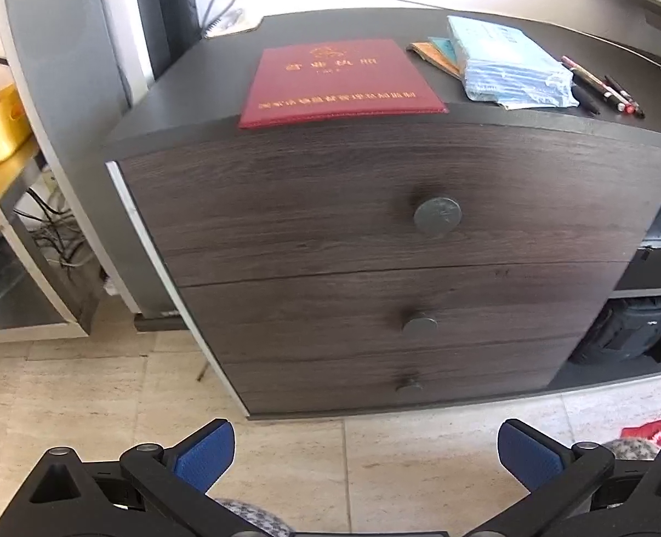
Tell me how far into the scene the top drawer @ (366, 214) sits, measured from the camera. 388 millimetres.
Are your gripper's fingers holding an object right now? No, they're empty.
Let me know the depth of pixel (608, 291). 480 millimetres.
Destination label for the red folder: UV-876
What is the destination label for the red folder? UV-876
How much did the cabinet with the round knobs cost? Can't tell from the photo.
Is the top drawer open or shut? It's shut.
Which has the larger distance to the camera, pixel (513, 307) or pixel (216, 266)? Pixel (513, 307).
